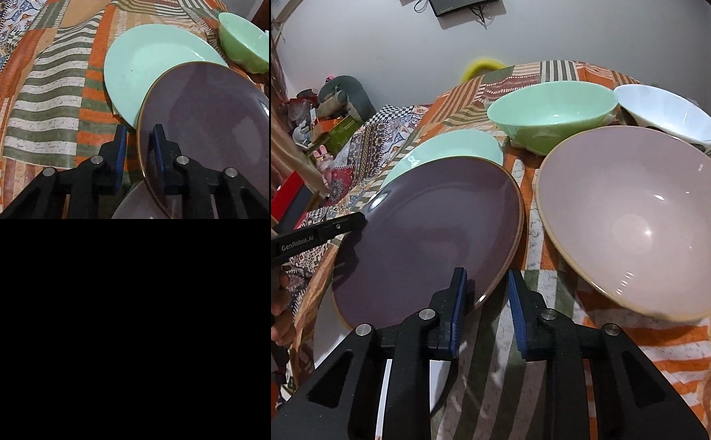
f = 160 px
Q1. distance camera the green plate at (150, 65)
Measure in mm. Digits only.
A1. 203

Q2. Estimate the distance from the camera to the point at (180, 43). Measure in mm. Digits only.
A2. 224

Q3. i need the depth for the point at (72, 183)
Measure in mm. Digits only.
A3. 69

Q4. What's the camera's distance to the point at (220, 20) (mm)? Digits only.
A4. 201

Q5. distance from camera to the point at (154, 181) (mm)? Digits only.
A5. 105

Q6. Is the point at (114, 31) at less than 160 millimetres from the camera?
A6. no

